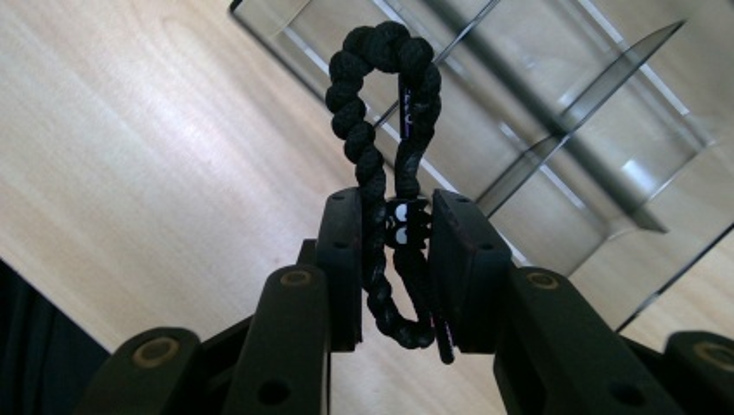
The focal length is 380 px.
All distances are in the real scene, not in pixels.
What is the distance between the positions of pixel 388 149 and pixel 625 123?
0.112 metres

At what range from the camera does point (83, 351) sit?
0.832 feet

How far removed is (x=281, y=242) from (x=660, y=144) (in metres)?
0.187

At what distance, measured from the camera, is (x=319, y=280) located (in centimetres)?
7.0

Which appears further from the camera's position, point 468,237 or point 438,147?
point 438,147

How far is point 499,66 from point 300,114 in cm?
9.4

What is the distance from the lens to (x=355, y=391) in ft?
0.632

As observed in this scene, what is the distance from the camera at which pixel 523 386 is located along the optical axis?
0.065m

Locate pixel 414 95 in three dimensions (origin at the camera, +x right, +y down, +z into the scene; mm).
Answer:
(11, -25, 86)

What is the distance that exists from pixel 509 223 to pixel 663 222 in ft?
0.251

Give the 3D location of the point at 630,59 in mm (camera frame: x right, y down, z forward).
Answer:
(121, -68, 171)

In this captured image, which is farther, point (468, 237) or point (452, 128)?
point (452, 128)

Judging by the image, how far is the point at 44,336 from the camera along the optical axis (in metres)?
0.254

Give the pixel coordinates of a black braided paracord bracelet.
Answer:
(381, 130)

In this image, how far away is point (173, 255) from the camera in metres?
0.182

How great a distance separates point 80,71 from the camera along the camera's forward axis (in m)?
0.170

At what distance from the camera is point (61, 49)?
168 mm
